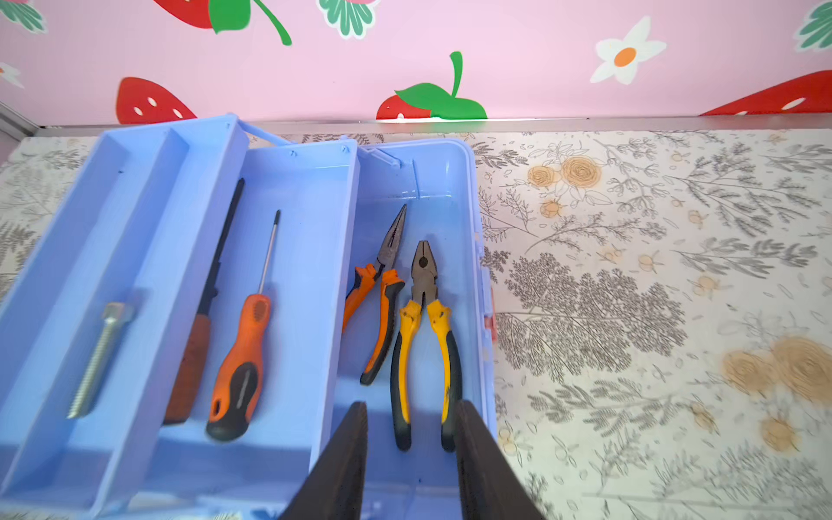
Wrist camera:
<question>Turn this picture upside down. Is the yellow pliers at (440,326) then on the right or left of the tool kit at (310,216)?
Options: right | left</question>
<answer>left</answer>
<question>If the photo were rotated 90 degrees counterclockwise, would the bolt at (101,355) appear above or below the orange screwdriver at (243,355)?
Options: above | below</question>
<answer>below</answer>
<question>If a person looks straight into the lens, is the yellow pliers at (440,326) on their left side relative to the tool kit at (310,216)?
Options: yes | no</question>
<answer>yes</answer>
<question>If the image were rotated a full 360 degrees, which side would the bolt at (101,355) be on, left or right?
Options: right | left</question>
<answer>left</answer>
